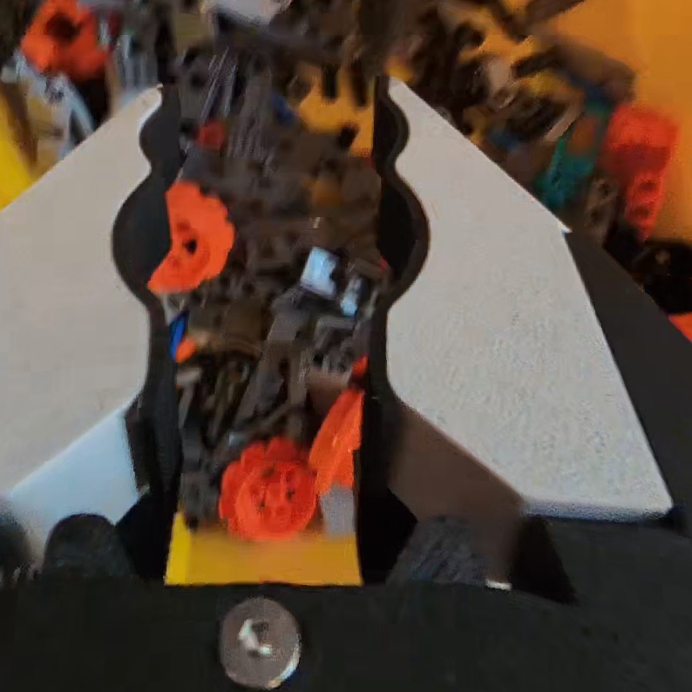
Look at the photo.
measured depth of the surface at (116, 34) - 6.3in.
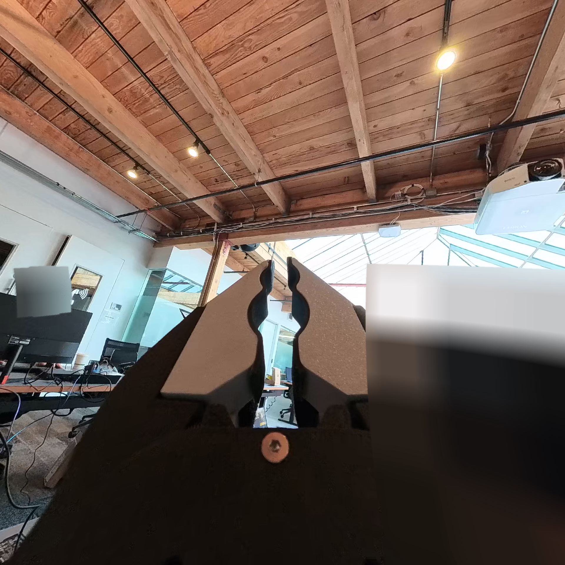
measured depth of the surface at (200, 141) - 112.3in.
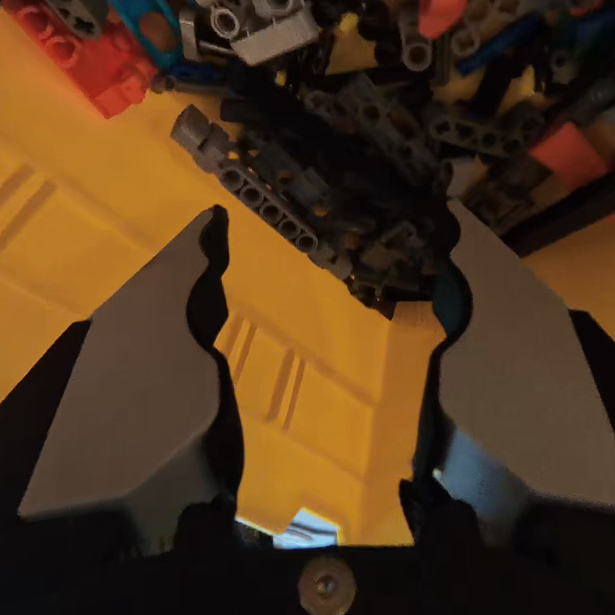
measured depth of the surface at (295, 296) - 7.0in.
